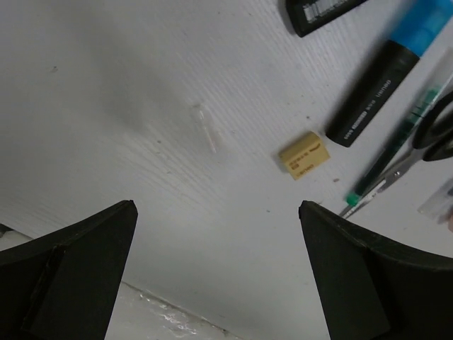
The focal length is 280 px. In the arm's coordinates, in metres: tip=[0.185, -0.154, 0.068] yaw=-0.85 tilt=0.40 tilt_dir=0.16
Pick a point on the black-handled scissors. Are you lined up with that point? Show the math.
Black-handled scissors: pixel (433, 138)
Where the gripper would land: (202, 154)
Gap right in the picture ≈ 0.192 m
Gap up in the picture ≈ -0.005 m, ignoring height (the point only appears above the landing spot because of the viewpoint)
Picture right, in the arm's axes = (cos(yaw), sin(yaw)) = (cos(-0.85), sin(-0.85)) = (0.660, -0.751)
Picture up, in the arm's axes = (-sin(yaw), cos(yaw)) = (0.751, 0.660)
Move = gap right × picture right + gap up × picture up = 0.192 × (0.660, -0.751) + (-0.005) × (0.751, 0.660) = (0.123, -0.147) m
New position = tip + move = (0.185, -0.154) + (0.123, -0.147) = (0.308, -0.301) m
Distance to move = √(0.123² + (-0.147)²) = 0.192 m
Lined up (within 0.02 m)? 0.192 ≥ 0.02, so no
